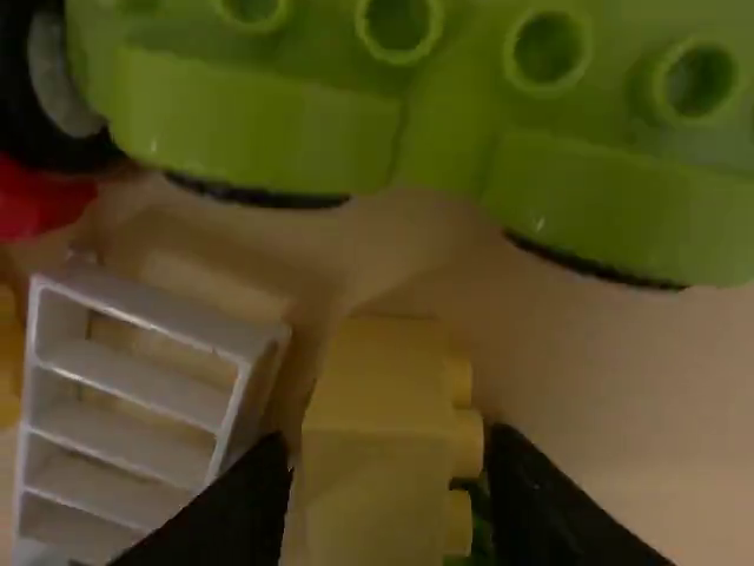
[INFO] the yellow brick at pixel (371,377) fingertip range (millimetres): 34
